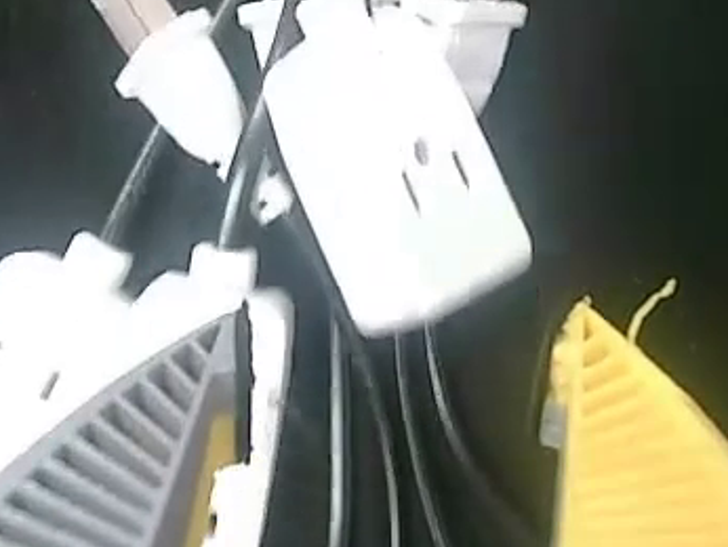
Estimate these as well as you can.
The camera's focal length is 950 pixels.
Q: How far does the camera sit from the white outlet socket at column 400, row 188? Round it.
A: Measured from the camera, the white outlet socket at column 400, row 188 is 15 centimetres away.
Q: How far from the camera would you say point column 691, row 64 is? Round it.
A: Seen from the camera, point column 691, row 64 lies at a depth of 18 centimetres.
Q: Measure the straight-line distance from point column 215, row 196 to the white outlet socket at column 400, row 188. Round it.
A: The vector from point column 215, row 196 to the white outlet socket at column 400, row 188 has a length of 5 centimetres.
Q: What is the depth value of point column 215, row 196? Round it.
A: By my estimate, point column 215, row 196 is 19 centimetres from the camera.
Q: Which one is less deep in the scene, point column 396, row 87 or point column 318, row 398?
A: Of point column 396, row 87 and point column 318, row 398, the shallower in depth is point column 396, row 87.
Q: Ranking point column 156, row 468 and point column 146, row 264 by distance from the camera, which comes out farther?
A: Between point column 156, row 468 and point column 146, row 264, the greater distance from the camera belongs to point column 146, row 264.
Q: What distance separates point column 249, row 19 from the camera? Round it.
A: The camera's distance to point column 249, row 19 comes out to 17 centimetres.
